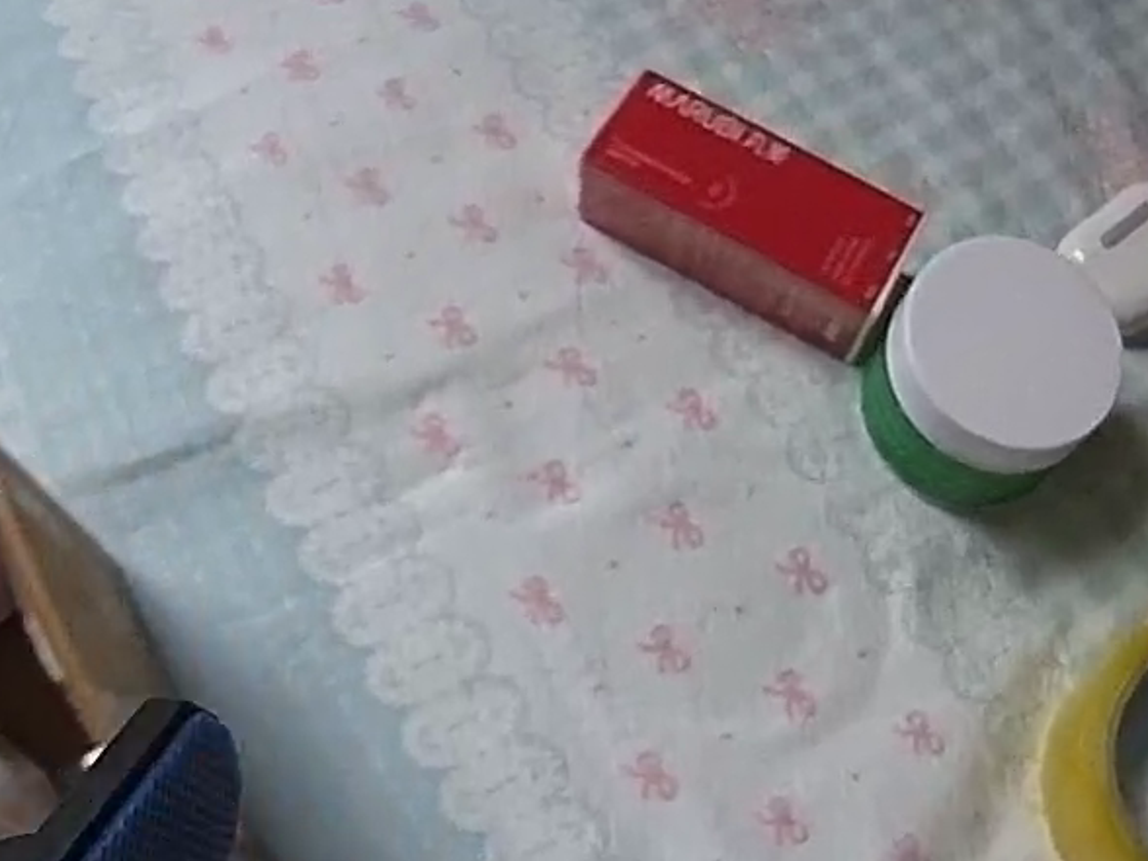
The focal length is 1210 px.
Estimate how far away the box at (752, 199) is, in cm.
38.6
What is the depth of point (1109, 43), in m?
0.46
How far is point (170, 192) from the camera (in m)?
0.38
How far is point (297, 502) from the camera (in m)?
0.35
